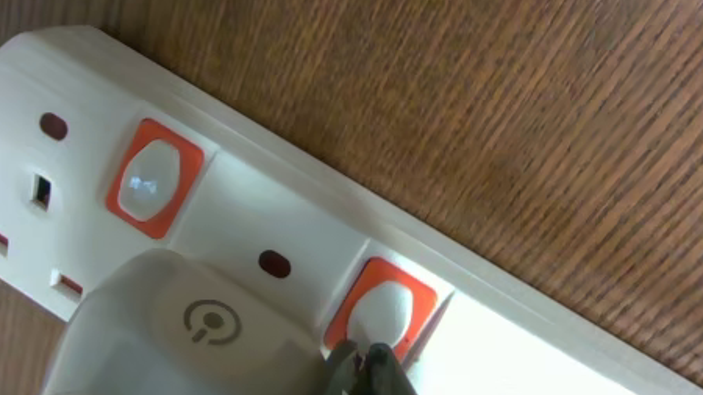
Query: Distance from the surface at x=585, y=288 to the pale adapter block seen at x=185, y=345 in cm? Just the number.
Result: 8.3
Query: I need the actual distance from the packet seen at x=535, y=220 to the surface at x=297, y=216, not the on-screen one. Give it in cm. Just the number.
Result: Not found
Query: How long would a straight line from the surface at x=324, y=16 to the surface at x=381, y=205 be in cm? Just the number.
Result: 4.2
